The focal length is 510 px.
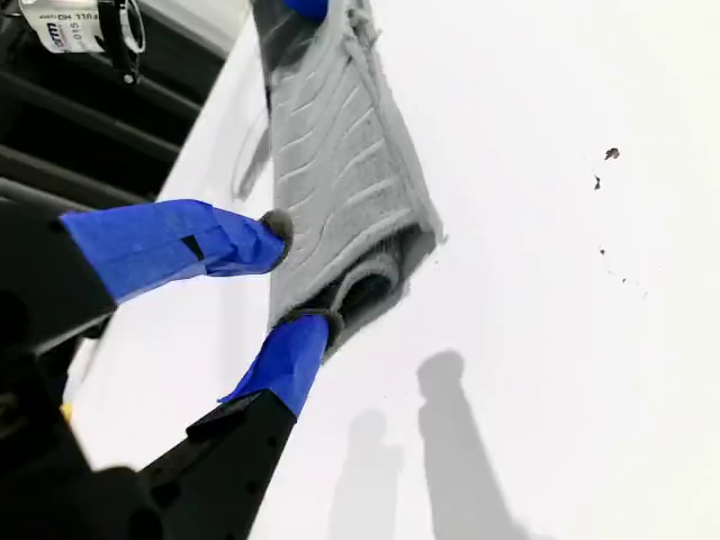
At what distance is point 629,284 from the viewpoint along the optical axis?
0.362 ft

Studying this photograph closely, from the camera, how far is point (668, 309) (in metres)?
0.102

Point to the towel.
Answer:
[339, 191]

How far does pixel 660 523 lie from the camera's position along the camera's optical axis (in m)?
0.094

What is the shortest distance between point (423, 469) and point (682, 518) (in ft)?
0.225

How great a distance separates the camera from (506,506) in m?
0.120

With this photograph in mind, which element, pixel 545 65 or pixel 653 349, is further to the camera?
pixel 545 65

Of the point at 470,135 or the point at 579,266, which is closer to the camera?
the point at 579,266

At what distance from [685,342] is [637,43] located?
0.238 feet

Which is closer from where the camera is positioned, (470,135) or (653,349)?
(653,349)

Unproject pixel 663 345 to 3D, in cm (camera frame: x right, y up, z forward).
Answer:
(6.0, -1.5, 10.2)

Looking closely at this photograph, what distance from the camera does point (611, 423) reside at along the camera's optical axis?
0.106m

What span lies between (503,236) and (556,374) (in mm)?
42

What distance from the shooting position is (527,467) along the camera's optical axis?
0.391ft

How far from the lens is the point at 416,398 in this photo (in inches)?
6.15

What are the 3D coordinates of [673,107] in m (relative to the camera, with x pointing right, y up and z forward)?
(0.067, 0.035, 0.110)

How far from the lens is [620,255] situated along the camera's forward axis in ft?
0.372
